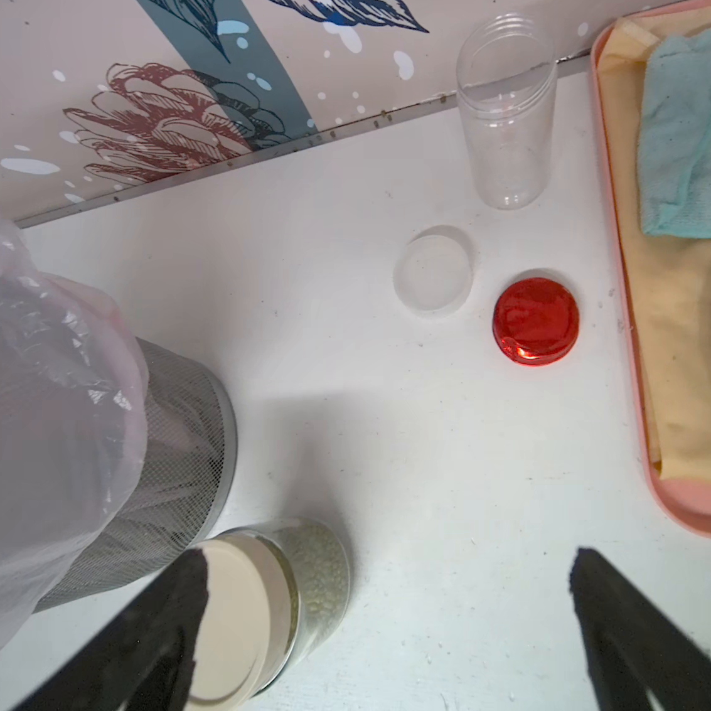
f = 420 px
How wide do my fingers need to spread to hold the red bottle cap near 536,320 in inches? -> 2.4
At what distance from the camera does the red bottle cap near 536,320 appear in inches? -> 12.6
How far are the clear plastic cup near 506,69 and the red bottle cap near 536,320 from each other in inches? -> 6.3
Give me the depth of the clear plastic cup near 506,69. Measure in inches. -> 10.5
